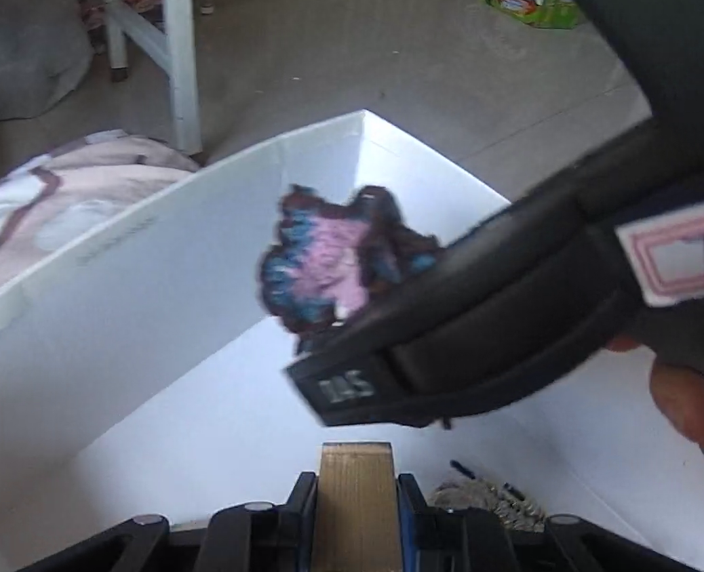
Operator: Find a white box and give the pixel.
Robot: (20, 308)
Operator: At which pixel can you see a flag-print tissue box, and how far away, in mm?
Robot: not in the image
